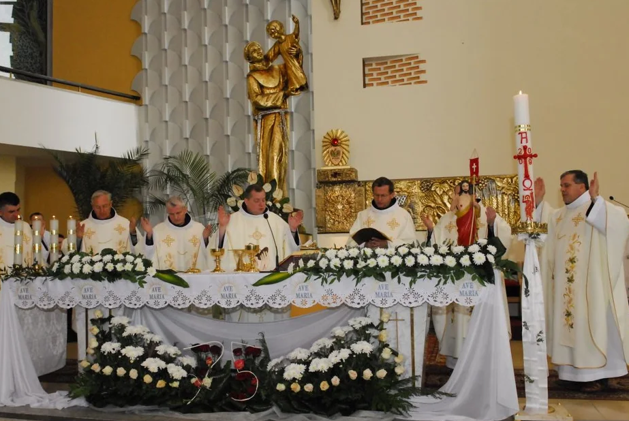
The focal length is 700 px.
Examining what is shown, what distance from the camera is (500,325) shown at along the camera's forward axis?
469 centimetres

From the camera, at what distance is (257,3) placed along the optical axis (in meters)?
12.3

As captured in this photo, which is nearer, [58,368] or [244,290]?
[244,290]

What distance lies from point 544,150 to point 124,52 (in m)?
8.24

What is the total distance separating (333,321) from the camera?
534 cm

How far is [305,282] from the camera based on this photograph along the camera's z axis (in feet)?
16.3

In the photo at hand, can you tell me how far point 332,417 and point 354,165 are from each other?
550 centimetres

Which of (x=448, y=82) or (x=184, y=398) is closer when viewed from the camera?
(x=184, y=398)

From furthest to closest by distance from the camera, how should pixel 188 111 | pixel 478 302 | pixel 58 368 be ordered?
pixel 188 111, pixel 58 368, pixel 478 302

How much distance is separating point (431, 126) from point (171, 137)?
213 inches

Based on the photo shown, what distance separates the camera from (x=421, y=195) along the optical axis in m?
9.45

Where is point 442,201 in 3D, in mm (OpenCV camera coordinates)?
(1708, -123, 9348)

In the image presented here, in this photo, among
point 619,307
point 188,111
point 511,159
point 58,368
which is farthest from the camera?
point 188,111

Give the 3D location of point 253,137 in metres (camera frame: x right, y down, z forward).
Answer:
(-1.09, -1.30, 12.33)

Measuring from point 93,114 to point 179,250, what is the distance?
6128mm

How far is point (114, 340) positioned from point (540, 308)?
10.1 ft

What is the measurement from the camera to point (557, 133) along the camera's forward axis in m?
9.11

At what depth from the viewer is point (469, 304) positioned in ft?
15.7

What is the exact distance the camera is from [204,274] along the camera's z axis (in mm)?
5163

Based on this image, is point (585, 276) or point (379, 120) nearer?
point (585, 276)

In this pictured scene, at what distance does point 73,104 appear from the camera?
39.0 ft

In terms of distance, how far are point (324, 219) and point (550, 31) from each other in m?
3.87

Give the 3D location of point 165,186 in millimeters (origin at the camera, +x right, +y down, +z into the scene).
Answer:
(-2693, -437, 12548)
